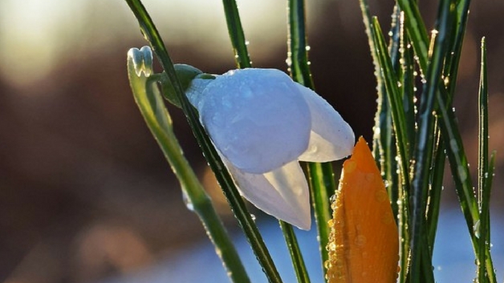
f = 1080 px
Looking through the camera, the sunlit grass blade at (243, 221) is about 13.2 cm away.
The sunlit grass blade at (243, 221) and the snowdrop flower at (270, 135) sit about 1.2 cm from each other.
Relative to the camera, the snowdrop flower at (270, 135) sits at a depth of 12.8 cm.
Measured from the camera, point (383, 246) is 13.2 cm away.
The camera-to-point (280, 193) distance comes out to 14.4 cm.
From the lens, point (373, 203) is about 13.1 cm away.
